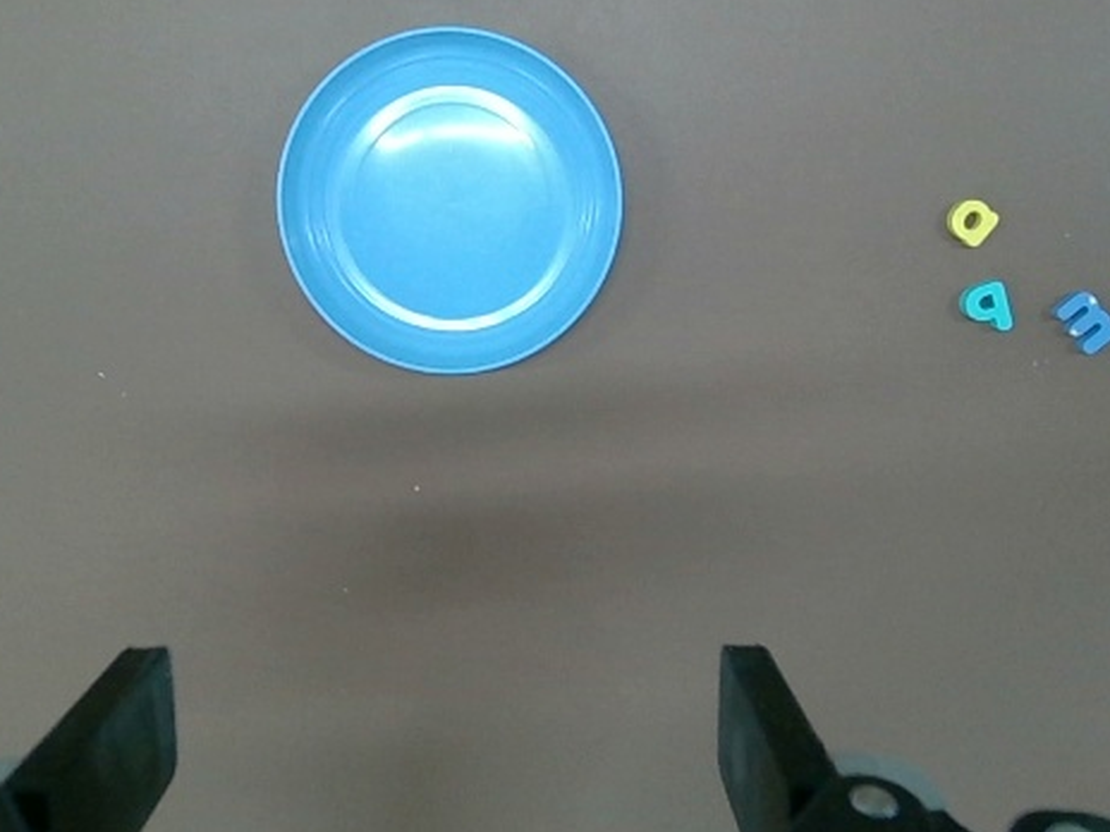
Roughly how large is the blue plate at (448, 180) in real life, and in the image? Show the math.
Actual size ≈ 19.7 cm
Edge pixels: (449, 29), (449, 371)
Apparent size = 371 - 29 = 342 px
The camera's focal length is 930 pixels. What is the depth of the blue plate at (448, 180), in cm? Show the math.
Distance from the camera = focal length × actual size / apparent size = 930 × 19.7 / 342 = 53.6 cm
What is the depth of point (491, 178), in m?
0.55
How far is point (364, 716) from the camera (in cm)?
60.0
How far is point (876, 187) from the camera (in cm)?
55.7
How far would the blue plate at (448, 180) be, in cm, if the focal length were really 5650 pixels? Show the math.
Distance from the camera = focal length × actual size / apparent size = 5650 × 19.7 / 342 = 325.5 cm
